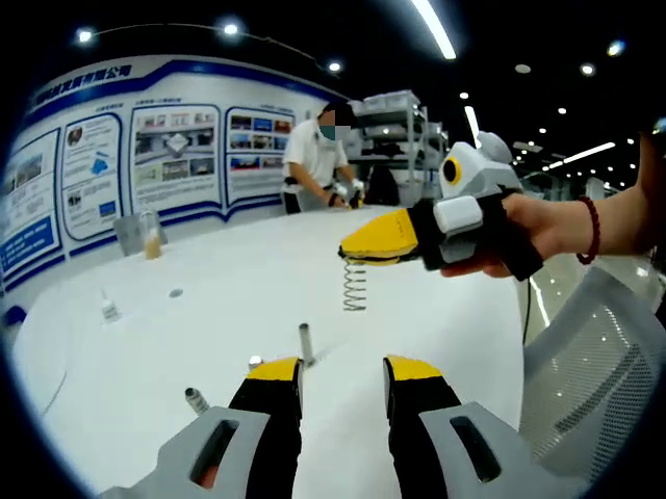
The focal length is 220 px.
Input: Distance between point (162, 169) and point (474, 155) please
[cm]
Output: 222.2 cm.
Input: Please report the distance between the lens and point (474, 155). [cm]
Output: 15.5 cm.
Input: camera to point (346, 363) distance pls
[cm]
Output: 24.3 cm.
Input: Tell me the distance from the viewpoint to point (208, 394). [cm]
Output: 17.7 cm.
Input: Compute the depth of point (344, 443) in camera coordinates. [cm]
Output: 14.1 cm.
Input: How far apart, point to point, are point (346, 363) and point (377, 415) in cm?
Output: 8.2 cm.
